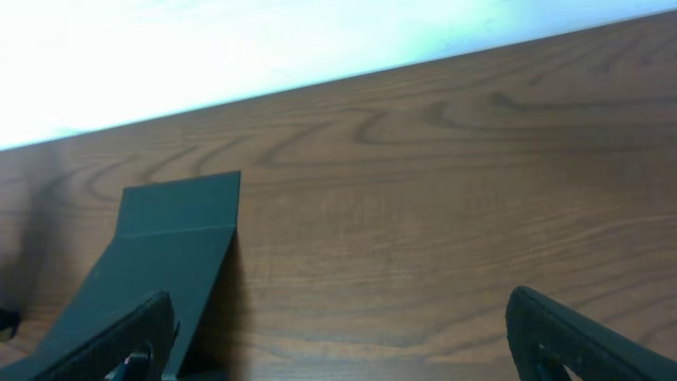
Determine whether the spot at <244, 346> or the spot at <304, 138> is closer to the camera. spot at <244, 346>
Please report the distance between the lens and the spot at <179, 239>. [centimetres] 44.7
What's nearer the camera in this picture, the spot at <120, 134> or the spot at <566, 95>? spot at <566, 95>
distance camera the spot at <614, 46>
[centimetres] 38.4
